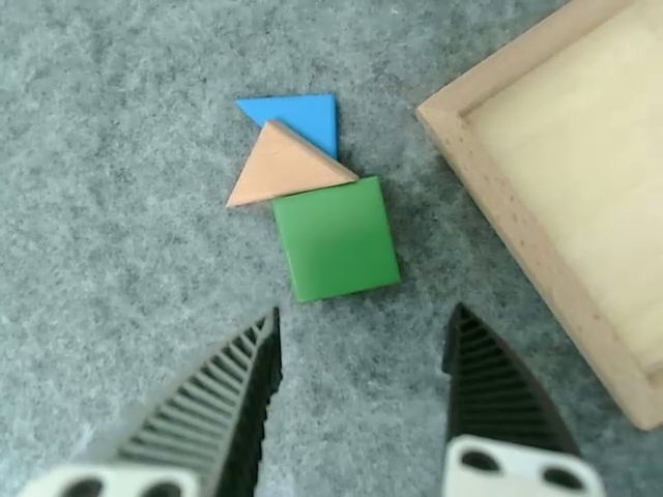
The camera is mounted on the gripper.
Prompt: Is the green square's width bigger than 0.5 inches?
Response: yes

